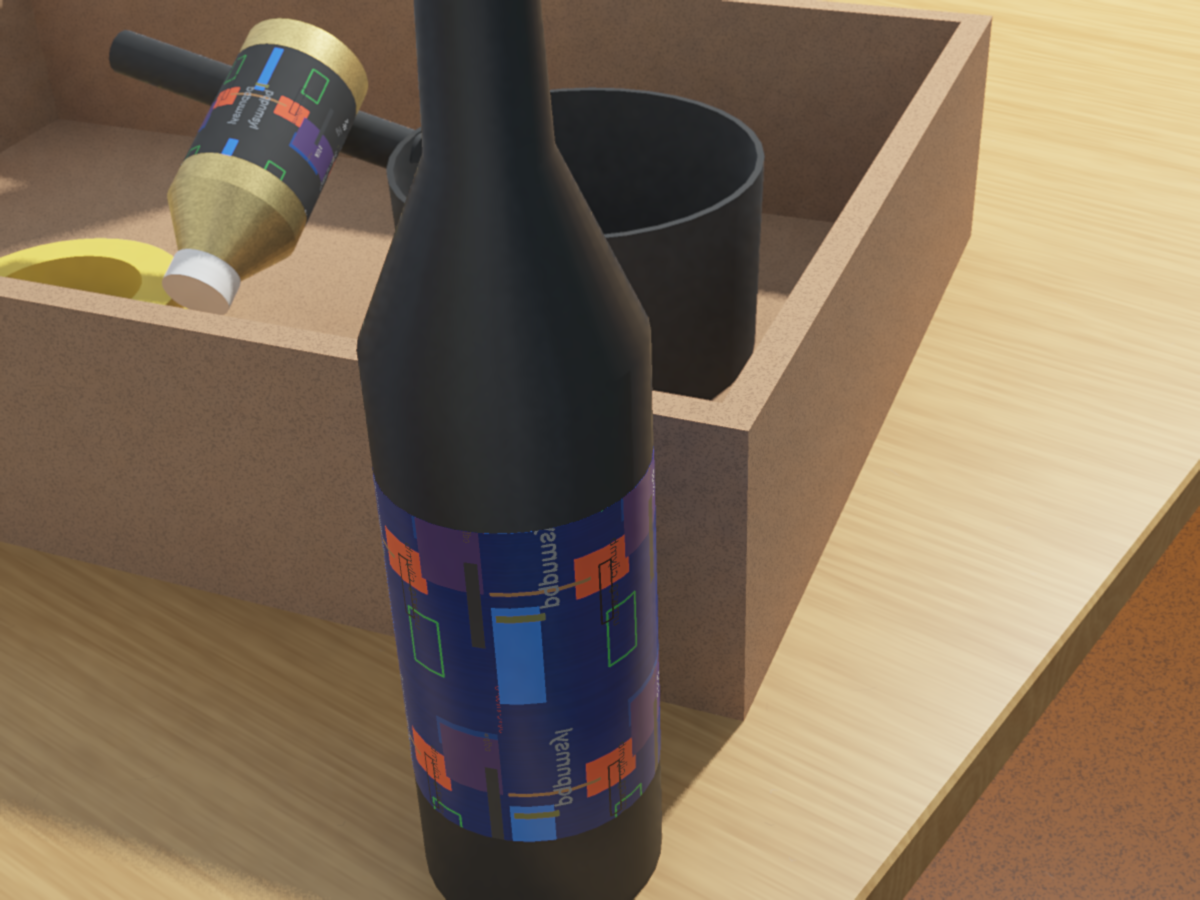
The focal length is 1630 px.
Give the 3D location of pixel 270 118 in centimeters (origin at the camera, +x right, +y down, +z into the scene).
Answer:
(-14.2, -14.2, 70.0)

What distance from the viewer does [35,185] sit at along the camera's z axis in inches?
38.04

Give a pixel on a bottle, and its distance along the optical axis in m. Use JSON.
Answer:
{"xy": [260, 160], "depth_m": 0.691}

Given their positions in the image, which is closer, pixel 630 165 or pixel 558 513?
pixel 558 513

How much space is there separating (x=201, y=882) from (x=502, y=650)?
6.08 inches

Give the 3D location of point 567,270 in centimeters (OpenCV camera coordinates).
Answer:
(-0.8, -4.3, 38.9)

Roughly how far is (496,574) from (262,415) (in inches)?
7.45

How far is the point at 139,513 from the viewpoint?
62.8cm

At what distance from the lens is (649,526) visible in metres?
0.440

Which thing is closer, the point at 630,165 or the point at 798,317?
the point at 798,317

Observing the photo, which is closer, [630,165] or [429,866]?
[429,866]

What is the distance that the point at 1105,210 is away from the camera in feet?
2.925

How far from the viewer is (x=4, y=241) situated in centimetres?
90.3

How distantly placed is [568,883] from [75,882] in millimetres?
161

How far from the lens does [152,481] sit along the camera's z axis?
61.6cm

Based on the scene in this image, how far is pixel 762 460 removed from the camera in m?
0.523

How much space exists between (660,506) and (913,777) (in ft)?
0.407

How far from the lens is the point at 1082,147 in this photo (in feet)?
3.161
